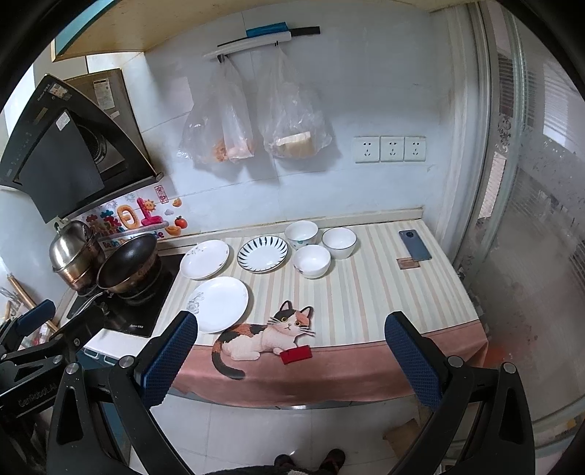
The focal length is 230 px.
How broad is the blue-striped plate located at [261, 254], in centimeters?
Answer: The blue-striped plate located at [261, 254]: about 18.1 centimeters.
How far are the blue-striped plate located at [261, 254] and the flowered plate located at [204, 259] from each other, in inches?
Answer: Roughly 9.2 inches.
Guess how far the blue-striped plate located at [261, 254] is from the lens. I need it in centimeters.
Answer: I'd estimate 80.5 centimeters.
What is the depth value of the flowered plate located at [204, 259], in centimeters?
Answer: Approximately 83.2 centimeters.
